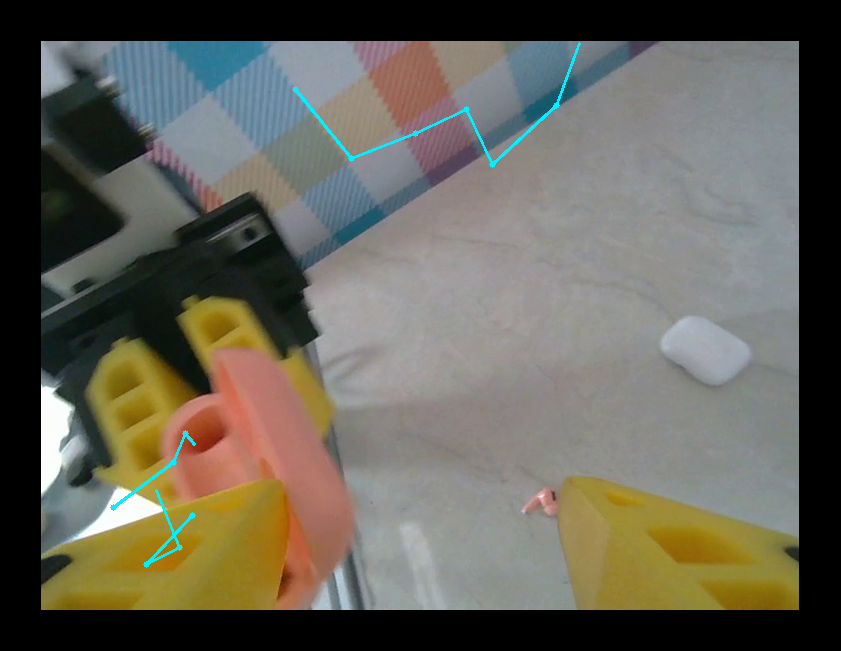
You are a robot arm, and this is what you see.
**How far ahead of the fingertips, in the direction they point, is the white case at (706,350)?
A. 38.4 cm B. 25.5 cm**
B

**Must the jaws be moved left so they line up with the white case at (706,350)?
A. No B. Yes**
A

